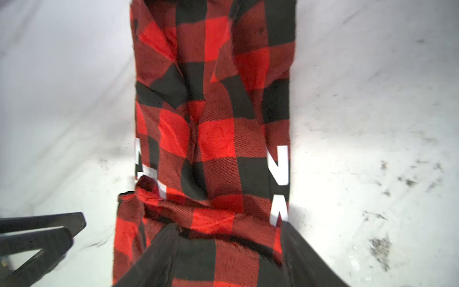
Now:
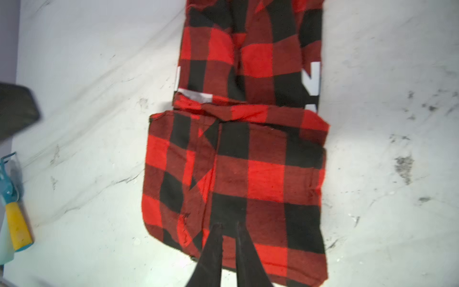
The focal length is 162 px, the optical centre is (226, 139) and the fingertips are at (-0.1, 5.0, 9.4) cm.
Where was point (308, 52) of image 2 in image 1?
[273, 133]
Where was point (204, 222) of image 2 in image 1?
out of view
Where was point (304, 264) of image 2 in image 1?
out of view
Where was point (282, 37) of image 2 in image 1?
[243, 113]
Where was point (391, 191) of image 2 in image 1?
[367, 277]
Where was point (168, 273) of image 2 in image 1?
out of view
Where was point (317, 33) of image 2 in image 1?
[280, 107]
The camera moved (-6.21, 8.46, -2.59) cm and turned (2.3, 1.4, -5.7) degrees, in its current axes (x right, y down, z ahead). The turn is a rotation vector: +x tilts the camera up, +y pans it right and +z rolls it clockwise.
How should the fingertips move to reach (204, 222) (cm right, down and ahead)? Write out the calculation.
In image 1: out of view, so can't triangulate
Depth ≈ 18.4 cm
Right of the camera ≈ -2.5 cm
Down from the camera ≈ 8.8 cm
Offset = (right, down, depth) − fingertips = (-2.5, 8.8, 18.4) − (-0.1, 5.0, 9.4) = (-2.4, 3.8, 9.0) cm
Between the fingers? no
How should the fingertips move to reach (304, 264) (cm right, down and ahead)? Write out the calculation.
In image 1: out of view, so can't triangulate
Depth ≈ 15.5 cm
Right of the camera ≈ 7.4 cm
Down from the camera ≈ 11.3 cm
Offset = (right, down, depth) − fingertips = (7.4, 11.3, 15.5) − (-0.1, 5.0, 9.4) = (7.5, 6.3, 6.1) cm
Between the fingers? no
